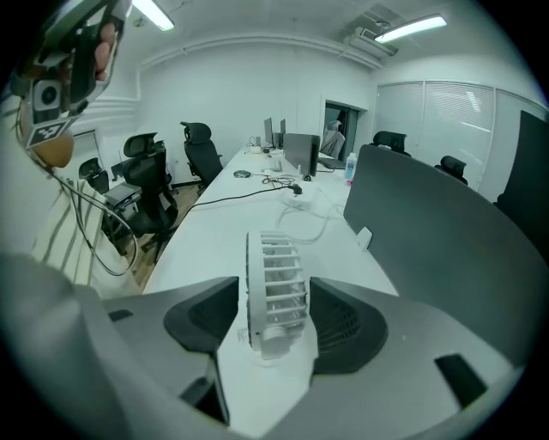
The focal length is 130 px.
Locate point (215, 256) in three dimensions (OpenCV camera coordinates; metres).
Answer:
(-0.149, 0.104, 0.307)

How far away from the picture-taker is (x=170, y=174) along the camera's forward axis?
7.511ft

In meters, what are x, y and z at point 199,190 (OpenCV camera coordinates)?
(-1.453, -0.506, 2.298)

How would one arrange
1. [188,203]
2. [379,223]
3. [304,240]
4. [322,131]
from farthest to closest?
1. [322,131]
2. [188,203]
3. [304,240]
4. [379,223]

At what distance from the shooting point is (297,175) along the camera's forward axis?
79.8cm

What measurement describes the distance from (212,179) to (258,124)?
2071mm

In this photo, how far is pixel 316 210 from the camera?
0.47 metres

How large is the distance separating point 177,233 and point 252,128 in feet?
8.47

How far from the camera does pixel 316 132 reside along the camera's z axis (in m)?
2.37

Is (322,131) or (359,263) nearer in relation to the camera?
(359,263)

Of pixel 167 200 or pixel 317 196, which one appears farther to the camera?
pixel 167 200

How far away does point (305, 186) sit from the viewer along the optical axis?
23.03 inches

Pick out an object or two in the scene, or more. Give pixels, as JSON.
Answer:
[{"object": "fan", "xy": [274, 259]}]

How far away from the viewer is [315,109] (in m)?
2.09

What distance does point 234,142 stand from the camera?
7.682ft

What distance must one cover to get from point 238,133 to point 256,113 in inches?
20.60

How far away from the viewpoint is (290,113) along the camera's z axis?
213.0 cm

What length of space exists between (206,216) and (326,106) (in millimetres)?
3402
